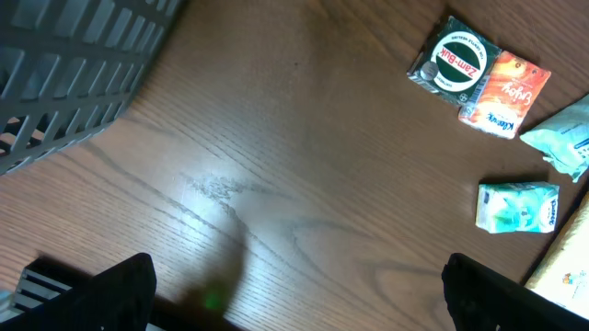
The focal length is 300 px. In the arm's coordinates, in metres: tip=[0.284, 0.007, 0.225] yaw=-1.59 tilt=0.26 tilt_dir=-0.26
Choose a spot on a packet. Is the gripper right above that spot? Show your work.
Packet: at (518, 205)
Where the gripper would land: (282, 153)
Error right in the image ~ 0.253 m
Error up in the image ~ -0.050 m
Image right, in the arm's axes = (cos(yaw), sin(yaw)) = (cos(-1.59), sin(-1.59)) = (-0.019, -1.000)
Image up, in the arm's axes = (-sin(yaw), cos(yaw)) = (1.000, -0.019)
Move = error right * image right + error up * image up = 0.253 * (-0.019, -1.000) + (-0.050) * (1.000, -0.019) = (-0.055, -0.252) m
Goal = tip + move = (0.284, 0.007) + (-0.055, -0.252) = (0.229, -0.245) m
Length of the move = sqrt((-0.055)**2 + (-0.252)**2) = 0.258 m
Lined up (within 0.02 m)? 0.258 >= 0.02, so no
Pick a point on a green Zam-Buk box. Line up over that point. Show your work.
Green Zam-Buk box: at (453, 64)
Where the gripper would land: (282, 153)
Error right in the image ~ 0.165 m
Error up in the image ~ 0.093 m
Image right, in the arm's axes = (cos(yaw), sin(yaw)) = (cos(-1.59), sin(-1.59)) = (-0.019, -1.000)
Image up, in the arm's axes = (-sin(yaw), cos(yaw)) = (1.000, -0.019)
Move = error right * image right + error up * image up = 0.165 * (-0.019, -1.000) + 0.093 * (1.000, -0.019) = (0.090, -0.167) m
Goal = tip + move = (0.284, 0.007) + (0.090, -0.167) = (0.374, -0.160) m
Length of the move = sqrt(0.090**2 + (-0.167)**2) = 0.190 m
Lined up already (within 0.02 m)? 0.190 >= 0.02, so no
